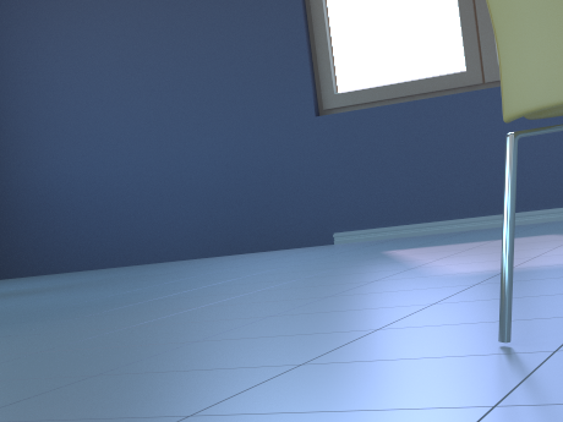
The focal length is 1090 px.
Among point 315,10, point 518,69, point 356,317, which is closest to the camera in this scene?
point 518,69

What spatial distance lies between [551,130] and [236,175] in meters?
4.63

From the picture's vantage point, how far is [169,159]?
641 centimetres

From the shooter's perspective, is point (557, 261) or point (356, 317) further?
point (557, 261)

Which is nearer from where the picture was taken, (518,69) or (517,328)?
(518,69)

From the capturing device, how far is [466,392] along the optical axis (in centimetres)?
130

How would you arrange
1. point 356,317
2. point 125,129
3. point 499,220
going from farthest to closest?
point 125,129
point 499,220
point 356,317

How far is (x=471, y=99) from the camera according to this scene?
222 inches

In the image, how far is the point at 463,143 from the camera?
567 cm

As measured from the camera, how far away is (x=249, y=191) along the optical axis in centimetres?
620

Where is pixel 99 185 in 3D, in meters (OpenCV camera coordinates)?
(-1.11, -0.16, 6.62)

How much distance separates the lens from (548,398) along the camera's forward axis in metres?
1.21

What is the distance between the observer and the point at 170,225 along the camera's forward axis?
643cm

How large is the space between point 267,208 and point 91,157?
123 cm

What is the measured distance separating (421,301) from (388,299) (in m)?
0.16

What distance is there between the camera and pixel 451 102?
18.7 ft

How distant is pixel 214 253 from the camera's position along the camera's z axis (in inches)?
249

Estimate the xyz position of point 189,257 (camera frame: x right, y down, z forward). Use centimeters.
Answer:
(-55, 27, 639)

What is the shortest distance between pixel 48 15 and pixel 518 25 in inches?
219

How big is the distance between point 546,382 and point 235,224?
4.98m

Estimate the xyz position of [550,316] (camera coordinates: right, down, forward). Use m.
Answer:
(0.47, 0.18, 1.89)

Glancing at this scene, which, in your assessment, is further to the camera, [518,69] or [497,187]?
[497,187]

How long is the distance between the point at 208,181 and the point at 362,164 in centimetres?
96
